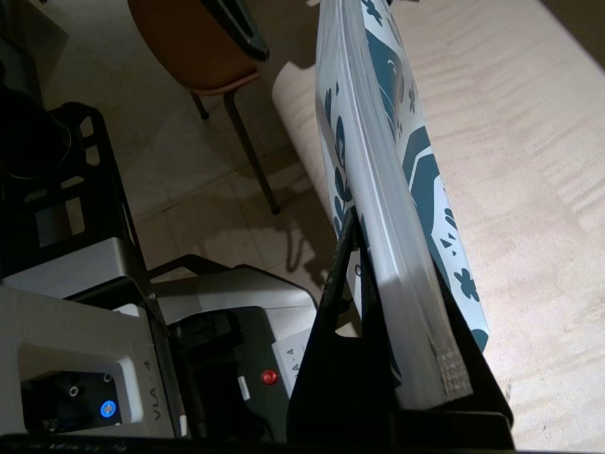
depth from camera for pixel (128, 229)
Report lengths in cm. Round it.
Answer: 53 centimeters
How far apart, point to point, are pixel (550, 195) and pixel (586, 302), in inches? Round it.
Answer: 3 inches
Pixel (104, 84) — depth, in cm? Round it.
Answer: 146 centimeters
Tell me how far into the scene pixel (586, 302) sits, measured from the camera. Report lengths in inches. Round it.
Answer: 8 inches
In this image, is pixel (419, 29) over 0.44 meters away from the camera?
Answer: nope
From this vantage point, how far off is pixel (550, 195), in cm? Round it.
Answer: 24 centimeters
